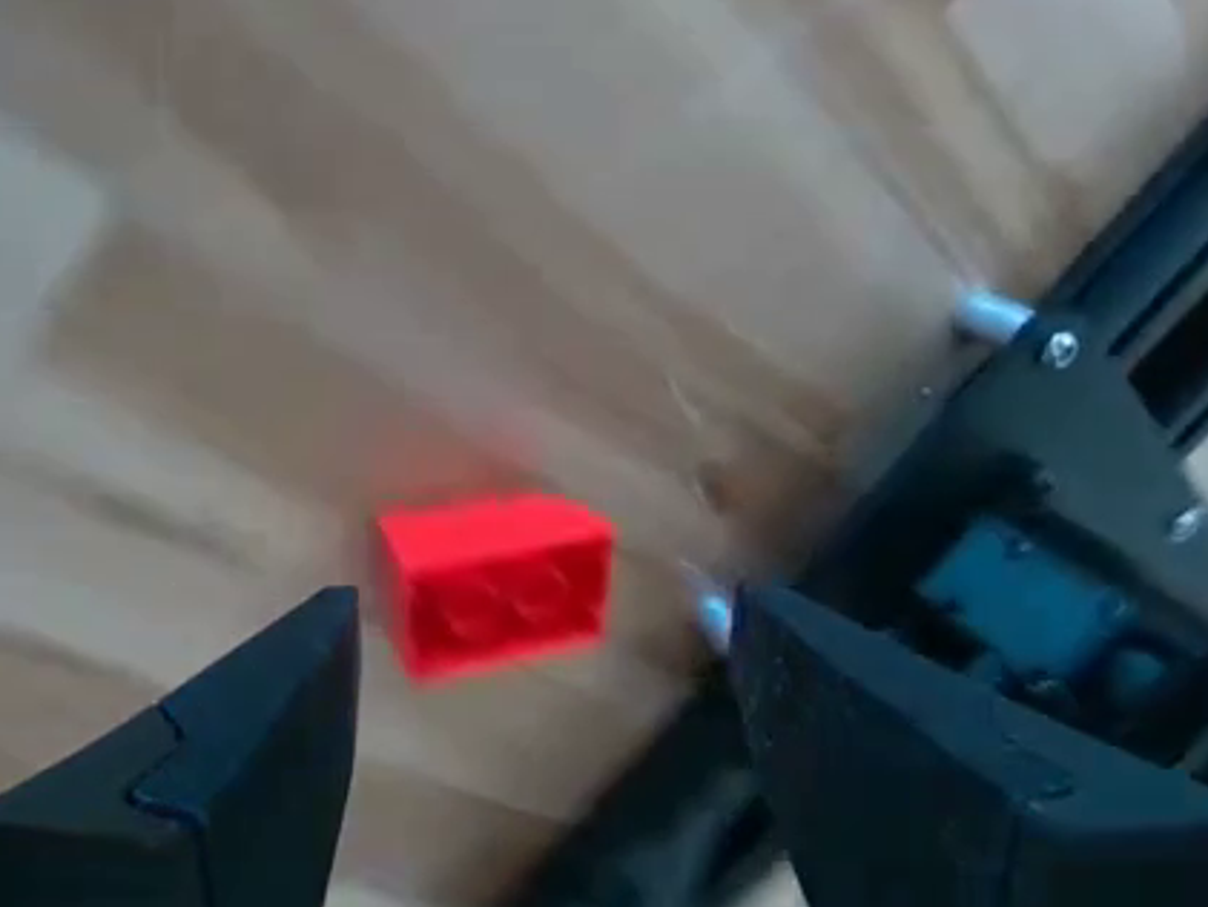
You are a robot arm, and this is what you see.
Operator: What's the grasp width for the red block located at column 497, row 561?
Robot: 2.0in
